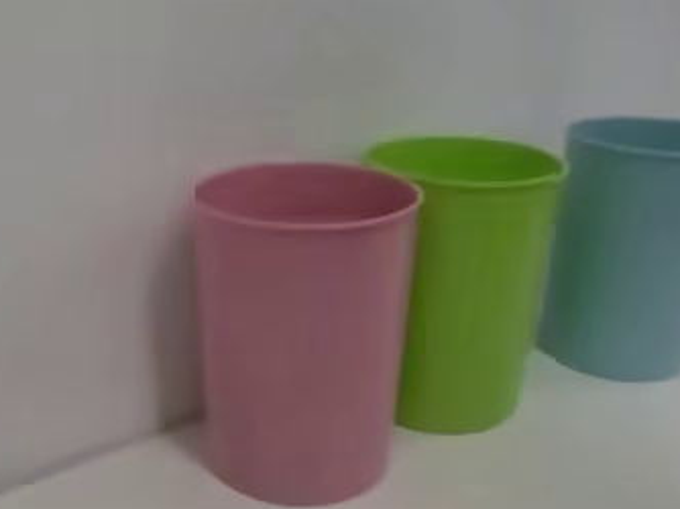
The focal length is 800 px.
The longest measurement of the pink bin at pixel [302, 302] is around 26.9 centimeters.
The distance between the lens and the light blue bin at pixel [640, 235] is 71.4 centimeters.
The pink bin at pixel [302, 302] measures 14.6 centimeters across.
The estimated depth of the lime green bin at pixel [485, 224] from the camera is 60.7 centimeters.
